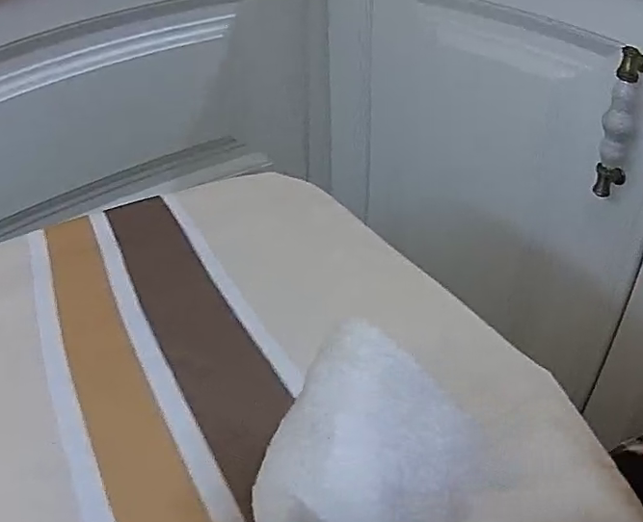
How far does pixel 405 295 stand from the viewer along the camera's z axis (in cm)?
22.3

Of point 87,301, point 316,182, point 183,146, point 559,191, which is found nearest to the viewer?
point 87,301

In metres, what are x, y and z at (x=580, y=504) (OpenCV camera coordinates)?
(0.073, 0.063, 0.141)

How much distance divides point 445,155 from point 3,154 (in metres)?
0.420

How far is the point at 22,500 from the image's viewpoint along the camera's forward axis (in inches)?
5.65

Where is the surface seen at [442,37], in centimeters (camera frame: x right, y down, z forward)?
(11.2, -21.6, 52.4)

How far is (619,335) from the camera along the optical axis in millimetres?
470

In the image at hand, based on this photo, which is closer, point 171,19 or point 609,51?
point 609,51

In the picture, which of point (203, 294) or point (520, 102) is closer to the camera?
point (203, 294)

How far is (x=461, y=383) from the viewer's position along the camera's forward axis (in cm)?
18.3

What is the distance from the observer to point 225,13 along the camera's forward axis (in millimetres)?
566

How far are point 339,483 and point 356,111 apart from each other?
59.9 centimetres

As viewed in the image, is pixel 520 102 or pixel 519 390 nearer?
pixel 519 390

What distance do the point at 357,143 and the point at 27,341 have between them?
53.4 centimetres

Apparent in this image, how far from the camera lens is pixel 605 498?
143 millimetres

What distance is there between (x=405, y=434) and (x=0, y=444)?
127 mm

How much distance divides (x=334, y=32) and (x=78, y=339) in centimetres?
53.7

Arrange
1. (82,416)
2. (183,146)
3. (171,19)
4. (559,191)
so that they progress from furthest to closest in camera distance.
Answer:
(183,146) > (171,19) > (559,191) > (82,416)

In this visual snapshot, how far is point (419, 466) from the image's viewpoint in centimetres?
12.4

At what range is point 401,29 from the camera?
1.846 feet

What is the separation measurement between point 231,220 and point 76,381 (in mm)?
114

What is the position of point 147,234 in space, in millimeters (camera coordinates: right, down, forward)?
(-79, -14, 265)

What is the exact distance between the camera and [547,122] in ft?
1.525
